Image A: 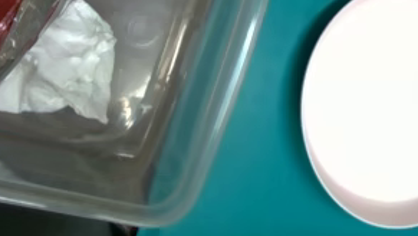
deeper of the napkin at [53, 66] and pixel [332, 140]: Pixel [332, 140]
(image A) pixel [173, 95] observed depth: 0.311 m
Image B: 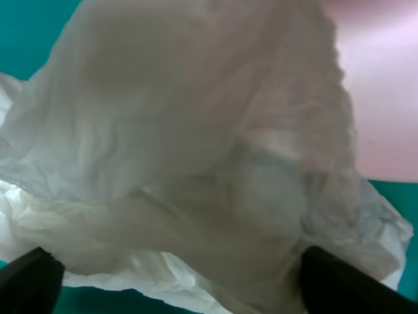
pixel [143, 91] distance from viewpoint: 0.086 m
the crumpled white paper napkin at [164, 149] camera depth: 0.087 m
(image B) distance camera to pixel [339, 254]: 0.090 m
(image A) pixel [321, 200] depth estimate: 0.346 m
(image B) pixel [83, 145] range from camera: 0.087 m
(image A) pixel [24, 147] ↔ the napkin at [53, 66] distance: 0.060 m
